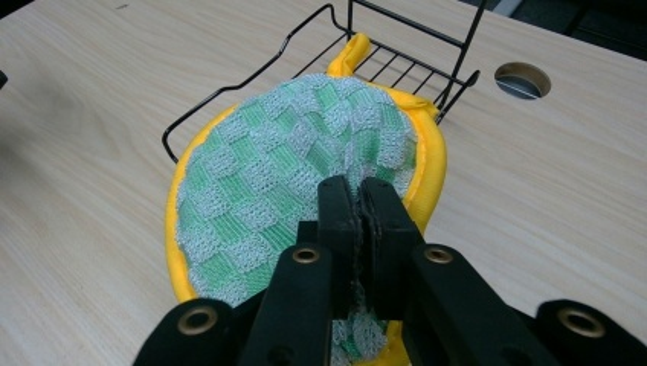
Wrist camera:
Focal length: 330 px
camera range to point (547,260): 22.6 centimeters.
point (202,261) depth from viewpoint: 11.1 centimeters.
camera depth of point (103,66): 35.0 centimeters.
point (527,229) z-depth: 23.7 centimeters.
camera range to point (403,238): 7.5 centimeters.
measured depth of point (148,256): 24.2 centimeters.
range to point (554,292): 21.5 centimeters.
